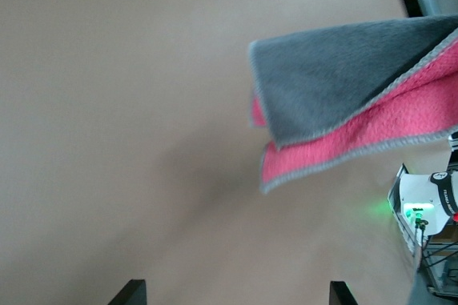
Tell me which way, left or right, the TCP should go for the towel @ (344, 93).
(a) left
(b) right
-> (b) right
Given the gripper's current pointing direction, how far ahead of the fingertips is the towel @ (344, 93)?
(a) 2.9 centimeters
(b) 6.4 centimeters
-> (b) 6.4 centimeters
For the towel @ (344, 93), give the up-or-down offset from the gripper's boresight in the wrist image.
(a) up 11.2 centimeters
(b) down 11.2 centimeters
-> (a) up 11.2 centimeters
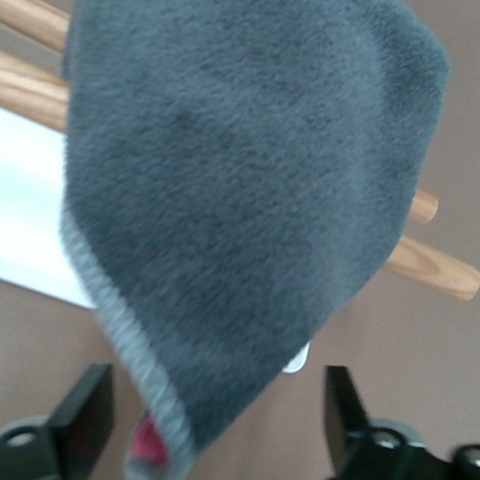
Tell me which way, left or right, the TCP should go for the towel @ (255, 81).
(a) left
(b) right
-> (b) right
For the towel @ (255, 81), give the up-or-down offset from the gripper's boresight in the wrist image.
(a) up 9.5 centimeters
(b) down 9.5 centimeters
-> (a) up 9.5 centimeters
